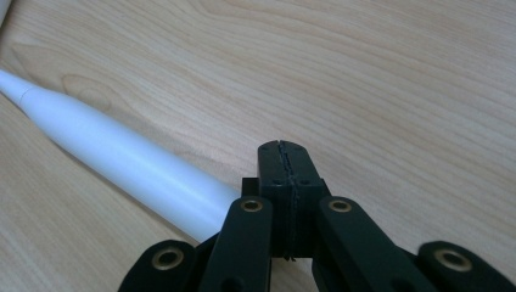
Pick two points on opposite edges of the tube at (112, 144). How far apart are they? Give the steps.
True size ≈ 2.5 cm
Edges: (97, 171), (124, 126)
Size in the image = sqrt((124 - 97)^2 + (171 - 126)^2) = 52 px
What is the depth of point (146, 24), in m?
0.180
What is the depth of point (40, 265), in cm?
11.7
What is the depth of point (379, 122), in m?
0.135
